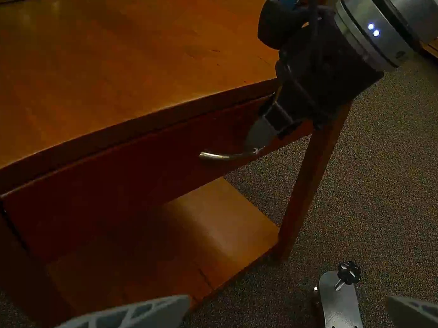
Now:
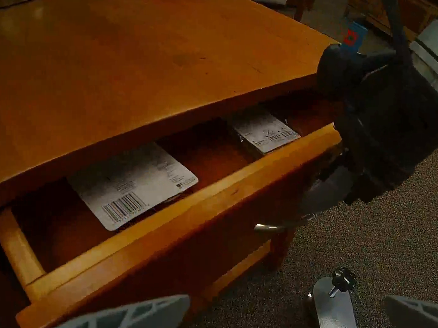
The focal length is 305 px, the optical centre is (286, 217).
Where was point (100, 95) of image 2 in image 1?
[118, 82]
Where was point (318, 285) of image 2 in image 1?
[324, 278]
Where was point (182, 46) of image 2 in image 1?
[196, 39]
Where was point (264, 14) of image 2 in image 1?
hidden
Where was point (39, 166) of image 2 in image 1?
[61, 145]
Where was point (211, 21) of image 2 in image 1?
[223, 16]
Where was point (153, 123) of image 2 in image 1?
[167, 108]
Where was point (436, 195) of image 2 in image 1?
out of view
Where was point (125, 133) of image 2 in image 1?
[141, 117]
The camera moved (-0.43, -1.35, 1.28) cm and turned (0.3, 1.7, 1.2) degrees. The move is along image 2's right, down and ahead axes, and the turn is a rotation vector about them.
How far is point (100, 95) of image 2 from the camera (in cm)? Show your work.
Match in image 1: (118, 82)
Lens distortion: too large to triangulate
Estimated depth ~ 23.8 cm
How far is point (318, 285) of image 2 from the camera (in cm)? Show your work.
Match in image 1: (324, 278)
Lens distortion: small
Corrected for the turn = (324, 278) rotated by (-0.3, -1.7, -1.2) degrees = (316, 279)
Disparity in y = 279 - 285 = -6 px, too small to triangulate
Estimated depth ~ 77.7 cm
